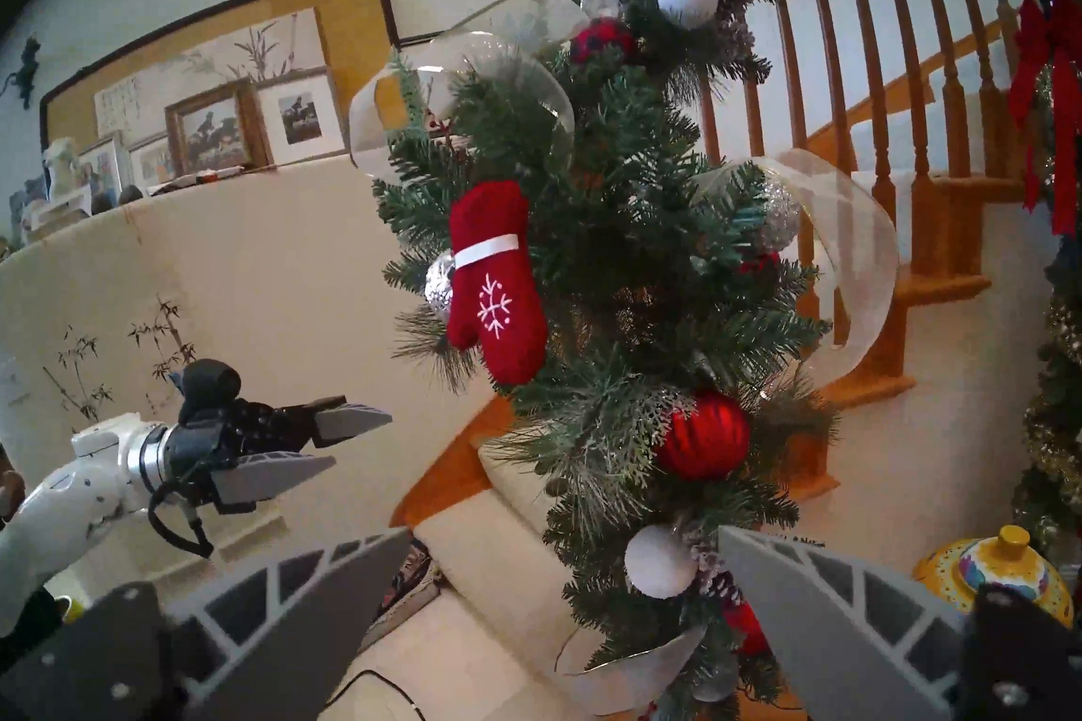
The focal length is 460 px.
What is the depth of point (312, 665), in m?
0.069
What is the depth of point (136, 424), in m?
0.370
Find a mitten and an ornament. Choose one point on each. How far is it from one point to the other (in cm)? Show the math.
Mitten: at (495, 299), depth ≈ 28.7 cm
Ornament: at (436, 289), depth ≈ 40.4 cm
Gap in the image plane ≈ 8.0 cm
Depth gap = 40.4 − 28.7 = 11.7 cm
Straight-line distance = √(gap in the image plane² + depth gap²) = √(8.0² + 11.7²) = 14.2 cm
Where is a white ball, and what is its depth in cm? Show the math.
Location: (658, 562)
Edges: (635, 535), (681, 593)
Span in the image = √((681 − 635)² + (593 − 535)²) = 74 px
Physical span ≈ 6.7 cm
Distance from the camera = focal length × physical span / span in the image = 460 × 6.7 / 74 = 41.6 cm
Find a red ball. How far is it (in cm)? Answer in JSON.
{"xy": [704, 445], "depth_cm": 33.9}
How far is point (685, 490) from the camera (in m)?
0.373
